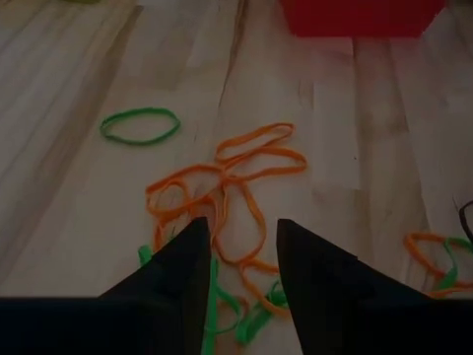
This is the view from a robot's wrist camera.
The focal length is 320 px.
Right now, the red basket at [317, 18] is 344 mm from the gripper tips.
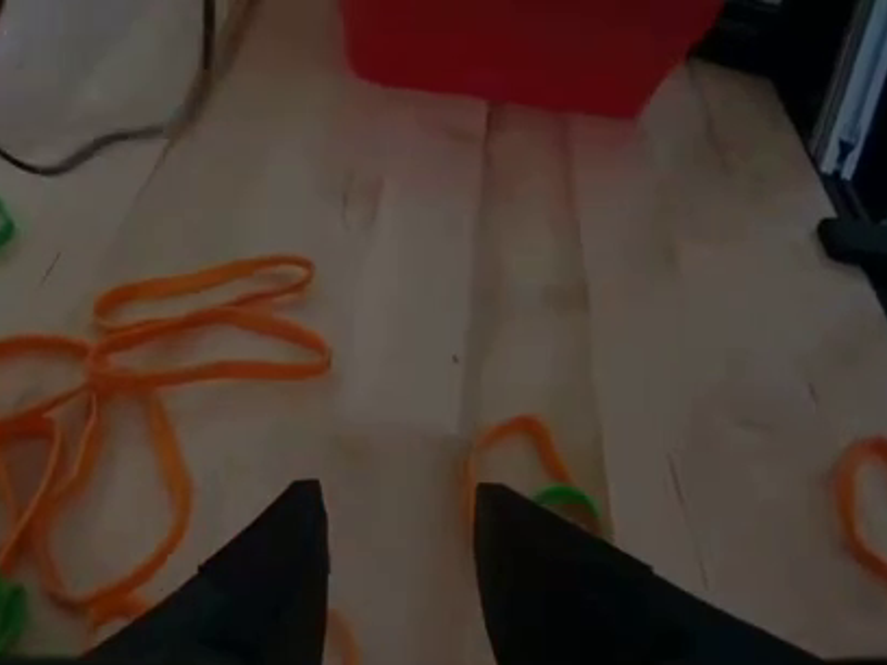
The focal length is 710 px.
Right now, the red basket at [566, 55] is 325 mm from the gripper tips.
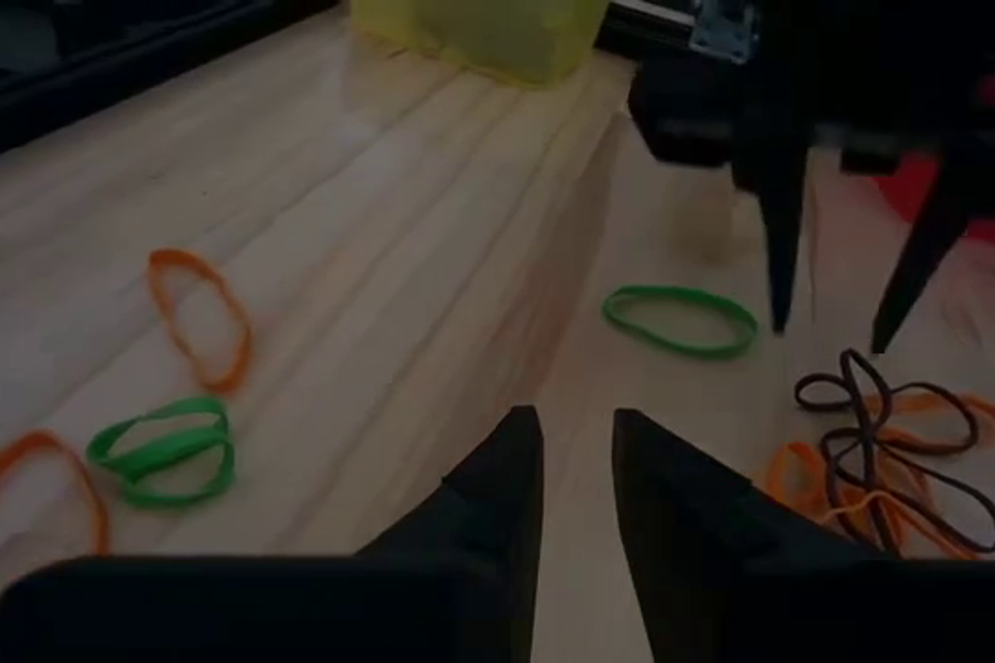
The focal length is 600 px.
Right now, the yellow basket at [522, 39] is 373 mm from the gripper tips.
